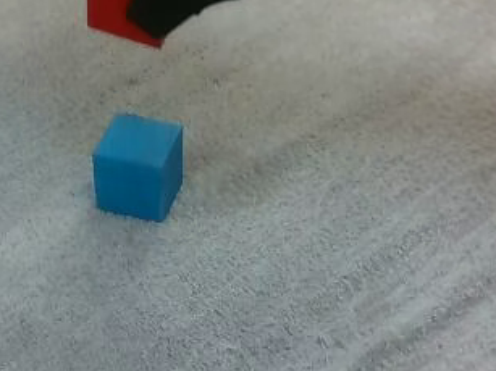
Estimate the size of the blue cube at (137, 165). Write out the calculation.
Real size ≈ 5.5 cm
Endpoints: (128, 215), (147, 117)
Apparent size = √((147 − 128)² + (215 − 117)²) = 100 px
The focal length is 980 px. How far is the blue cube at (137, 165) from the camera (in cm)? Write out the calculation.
Distance = focal length × real size ÷ apparent size = 980 × 5.5 ÷ 100 = 53.9 cm
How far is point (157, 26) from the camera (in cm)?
44.4
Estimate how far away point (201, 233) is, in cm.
54.1
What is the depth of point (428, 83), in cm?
64.6
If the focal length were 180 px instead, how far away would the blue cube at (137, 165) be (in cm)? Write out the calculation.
Distance = focal length × real size ÷ apparent size = 180 × 5.5 ÷ 100 = 9.9 cm
